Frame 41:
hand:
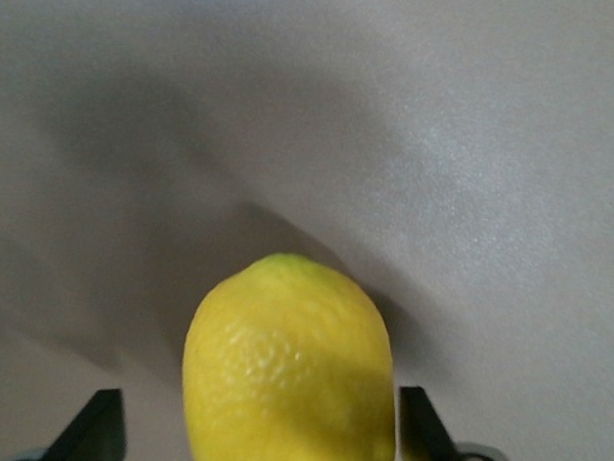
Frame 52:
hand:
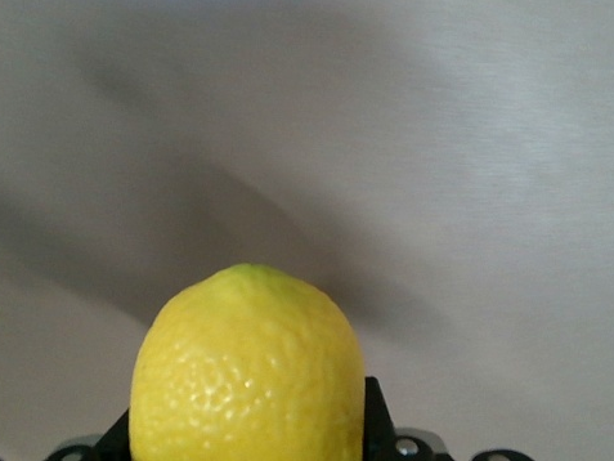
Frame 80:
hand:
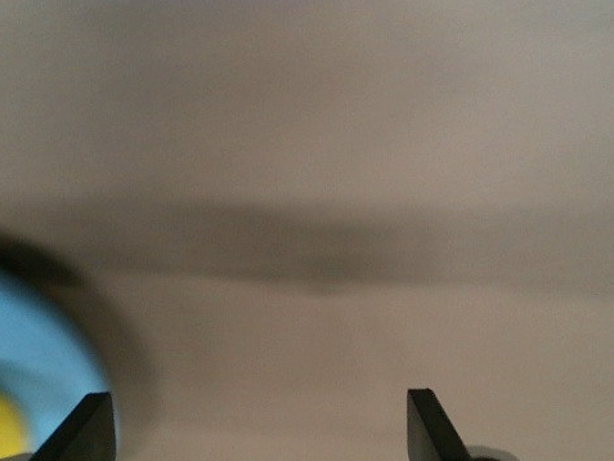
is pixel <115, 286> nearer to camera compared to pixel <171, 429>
yes
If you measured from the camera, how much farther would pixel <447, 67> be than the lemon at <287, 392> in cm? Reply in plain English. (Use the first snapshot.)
By about 3.5 cm.
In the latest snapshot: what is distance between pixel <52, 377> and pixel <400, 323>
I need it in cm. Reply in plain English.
I get 19.2 cm.
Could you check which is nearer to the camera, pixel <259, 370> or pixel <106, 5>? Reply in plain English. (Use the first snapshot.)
Should be pixel <259, 370>.
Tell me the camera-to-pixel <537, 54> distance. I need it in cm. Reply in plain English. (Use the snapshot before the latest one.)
The camera is 16.0 cm from pixel <537, 54>.
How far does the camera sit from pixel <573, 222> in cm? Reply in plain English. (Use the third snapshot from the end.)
16.6 cm, roughly.
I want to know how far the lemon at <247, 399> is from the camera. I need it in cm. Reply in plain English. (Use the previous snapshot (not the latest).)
Maybe 10.5 cm.
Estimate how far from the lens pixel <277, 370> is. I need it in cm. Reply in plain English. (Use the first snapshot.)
Its depth is about 12.2 cm.
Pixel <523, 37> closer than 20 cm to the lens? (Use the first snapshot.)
yes
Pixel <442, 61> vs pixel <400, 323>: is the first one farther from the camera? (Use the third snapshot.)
no
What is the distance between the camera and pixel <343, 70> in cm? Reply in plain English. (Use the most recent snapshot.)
I'd say 18.7 cm.
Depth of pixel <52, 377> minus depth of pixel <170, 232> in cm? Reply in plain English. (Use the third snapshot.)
Approximately 4.1 cm.
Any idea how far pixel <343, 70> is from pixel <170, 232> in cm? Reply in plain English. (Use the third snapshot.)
I get 10.8 cm.
